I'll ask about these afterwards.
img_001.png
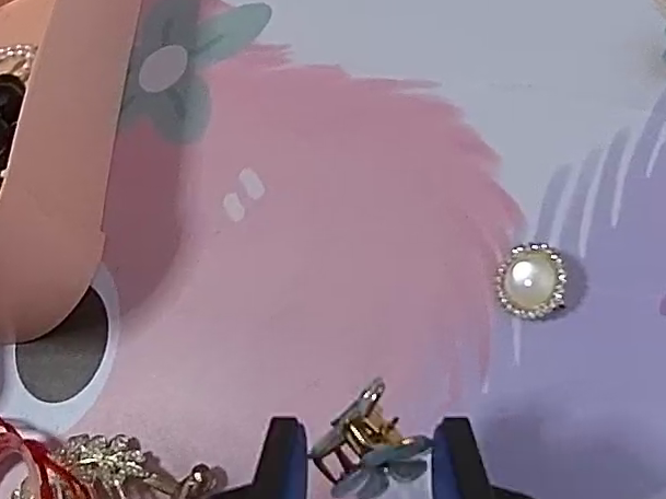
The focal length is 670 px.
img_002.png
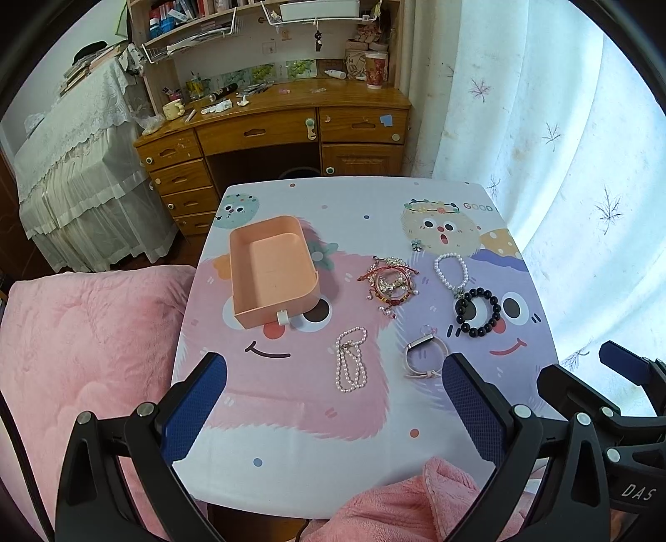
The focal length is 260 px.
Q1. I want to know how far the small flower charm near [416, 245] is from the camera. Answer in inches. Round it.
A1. 18

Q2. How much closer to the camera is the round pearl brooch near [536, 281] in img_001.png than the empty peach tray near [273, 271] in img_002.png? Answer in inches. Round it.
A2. 11

